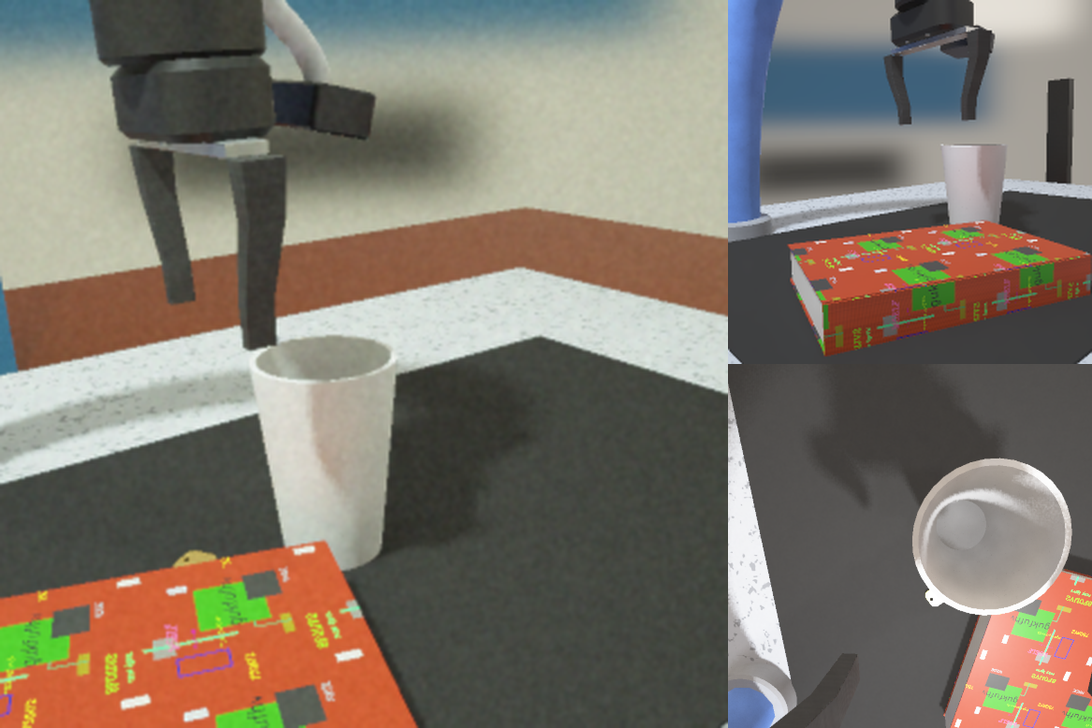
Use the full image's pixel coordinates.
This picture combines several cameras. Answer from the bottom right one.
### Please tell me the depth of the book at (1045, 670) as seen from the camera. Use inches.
The camera is 7.9 in from the book at (1045, 670).

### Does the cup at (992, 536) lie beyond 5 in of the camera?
Yep.

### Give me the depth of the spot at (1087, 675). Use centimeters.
About 19.7 cm from the camera.

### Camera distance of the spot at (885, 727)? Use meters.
The spot at (885, 727) sits about 0.267 m away.

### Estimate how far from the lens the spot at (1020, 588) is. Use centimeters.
That's 12.1 cm.

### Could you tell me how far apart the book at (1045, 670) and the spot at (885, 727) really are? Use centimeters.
That's roughly 20.3 cm.

